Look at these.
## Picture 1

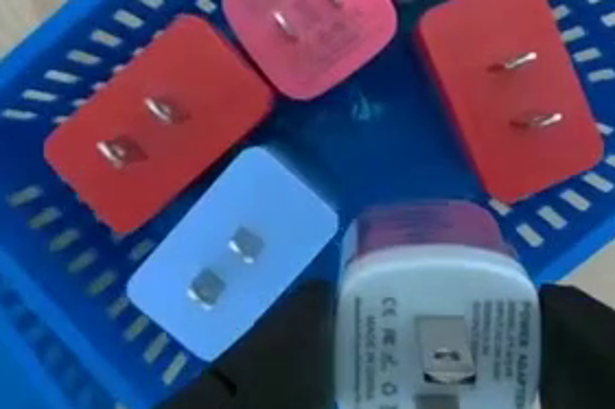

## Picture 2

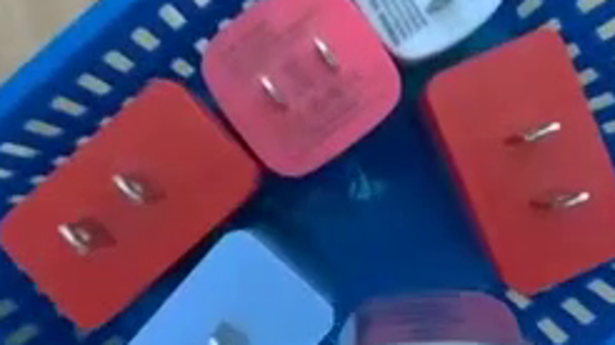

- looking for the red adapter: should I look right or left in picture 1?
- left
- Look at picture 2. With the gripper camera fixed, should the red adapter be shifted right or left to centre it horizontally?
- right
